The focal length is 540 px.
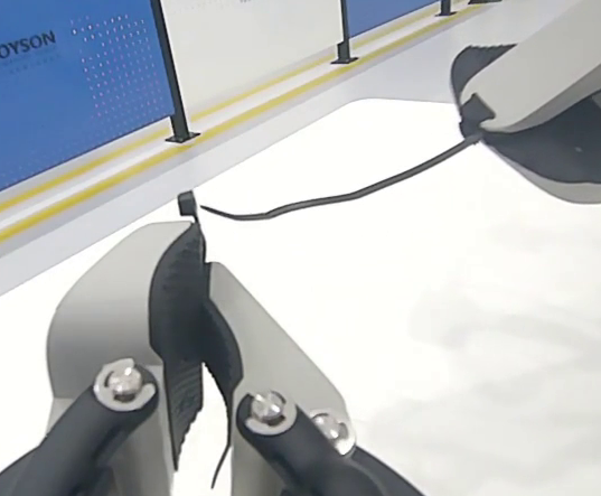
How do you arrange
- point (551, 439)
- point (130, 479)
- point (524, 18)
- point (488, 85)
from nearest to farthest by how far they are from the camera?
point (130, 479) → point (488, 85) → point (551, 439) → point (524, 18)

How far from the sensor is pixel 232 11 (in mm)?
2759

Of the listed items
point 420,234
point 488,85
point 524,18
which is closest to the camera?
point 488,85

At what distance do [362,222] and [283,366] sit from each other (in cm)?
37.6

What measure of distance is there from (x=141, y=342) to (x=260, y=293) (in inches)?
11.61

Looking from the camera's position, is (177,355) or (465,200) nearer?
(177,355)

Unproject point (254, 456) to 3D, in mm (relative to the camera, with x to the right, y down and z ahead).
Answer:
(-7, 33, 84)

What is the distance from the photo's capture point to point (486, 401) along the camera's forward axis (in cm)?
29.3

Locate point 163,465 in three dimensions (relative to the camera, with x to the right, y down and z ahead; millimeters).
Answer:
(-23, 38, 90)

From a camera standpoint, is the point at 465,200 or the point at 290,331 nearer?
the point at 290,331

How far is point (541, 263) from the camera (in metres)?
0.394

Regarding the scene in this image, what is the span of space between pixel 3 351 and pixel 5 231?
72.81 inches

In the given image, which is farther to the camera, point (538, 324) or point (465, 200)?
point (465, 200)

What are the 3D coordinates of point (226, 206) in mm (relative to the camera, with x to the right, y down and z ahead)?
(-71, -41, 526)

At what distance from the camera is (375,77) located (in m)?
3.217

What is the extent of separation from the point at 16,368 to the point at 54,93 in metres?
2.064

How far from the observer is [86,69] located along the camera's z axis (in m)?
2.172

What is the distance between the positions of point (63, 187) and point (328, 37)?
1928mm

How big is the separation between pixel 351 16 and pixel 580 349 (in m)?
3.505

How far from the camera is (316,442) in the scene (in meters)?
0.084

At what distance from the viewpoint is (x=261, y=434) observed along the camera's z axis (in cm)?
8.3

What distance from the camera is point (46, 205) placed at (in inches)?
83.35

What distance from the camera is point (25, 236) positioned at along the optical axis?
1.942 metres
